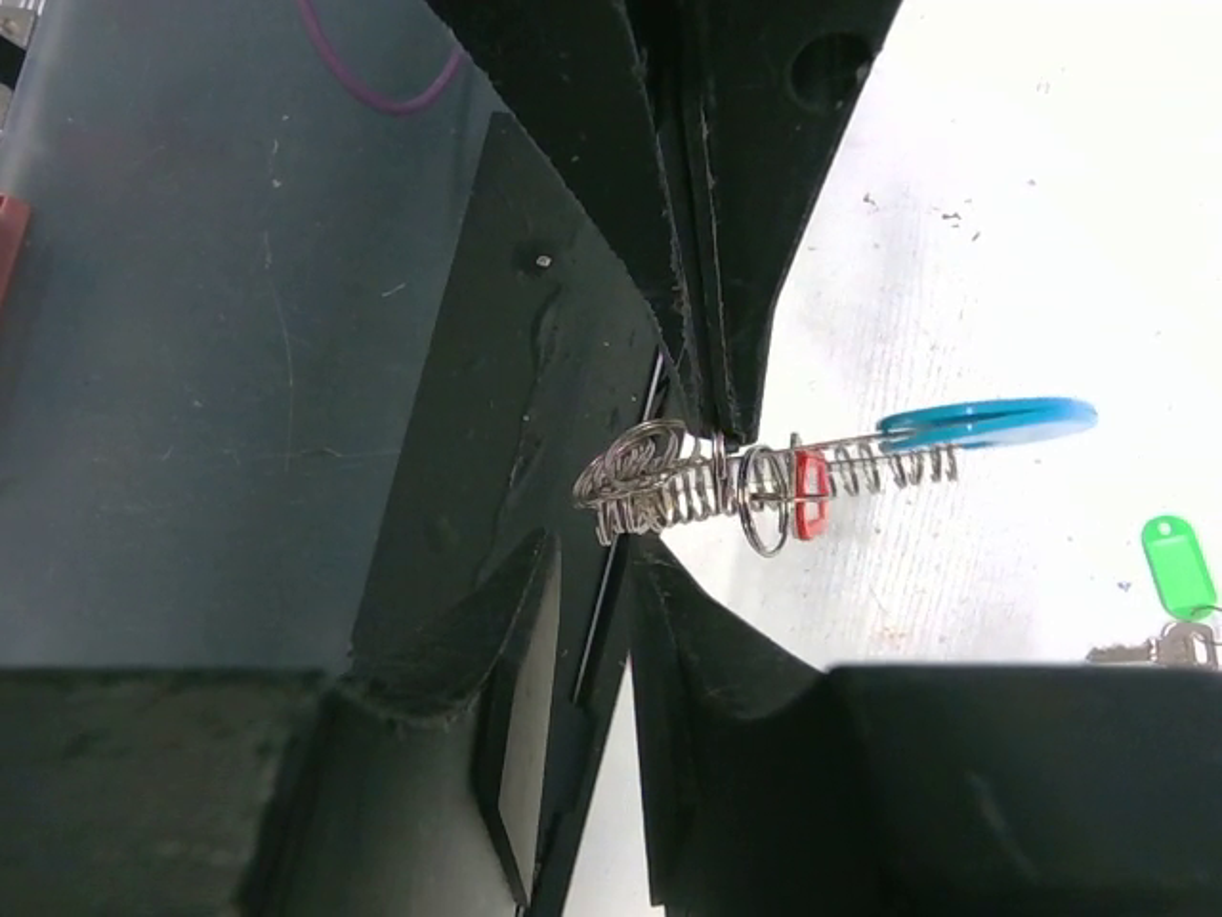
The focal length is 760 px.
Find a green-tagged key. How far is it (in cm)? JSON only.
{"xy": [1169, 539], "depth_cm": 35.0}
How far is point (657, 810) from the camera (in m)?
0.096
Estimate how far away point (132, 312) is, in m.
0.491
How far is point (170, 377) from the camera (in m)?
0.480
